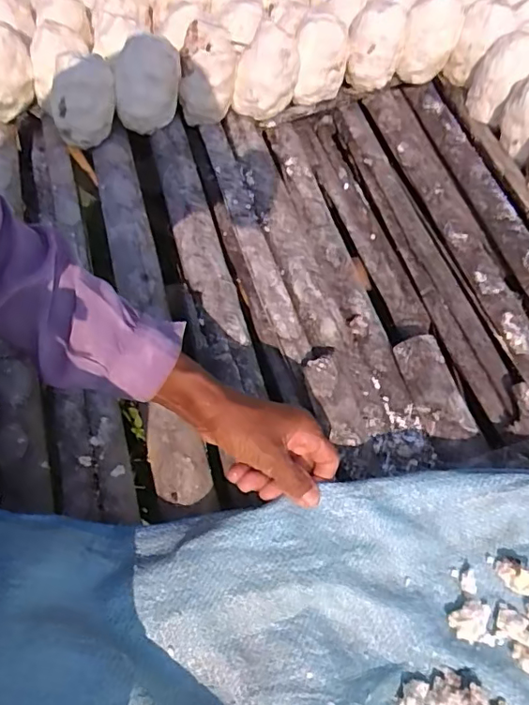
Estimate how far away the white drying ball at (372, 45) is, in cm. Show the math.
Edge pixels: (382, 0), (367, 92)
Actual span ≈ 13.0 cm
Apparent span = √((382 − 367)² + (92 − 0)²) = 93 px
Focal length ≈ 530 px
Depth = focal length × actual span / apparent span = 530 × 13.0 / 93 = 74.1 cm
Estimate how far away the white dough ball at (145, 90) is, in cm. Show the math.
Edge pixels: (142, 32), (152, 133)
Actual span ≈ 13.0 cm
Apparent span = √((152 − 142)² + (133 − 32)²) = 101 px
Depth = focal length × actual span / apparent span = 530 × 13.0 / 101 = 68.2 cm
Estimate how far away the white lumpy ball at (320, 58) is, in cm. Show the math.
Edge pixels: (321, 11), (313, 105)
Actual span ≈ 13.1 cm
Apparent span = √((321 − 313)² + (105 − 11)²) = 94 px
Depth = focal length × actual span / apparent span = 530 × 13.1 / 94 = 73.9 cm
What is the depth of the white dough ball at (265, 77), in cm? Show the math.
Edge pixels: (279, 26), (253, 119)
Actual span ≈ 13.1 cm
Apparent span = √((279 − 253)² + (119 − 26)²) = 97 px
Depth = focal length × actual span / apparent span = 530 × 13.1 / 97 = 71.6 cm
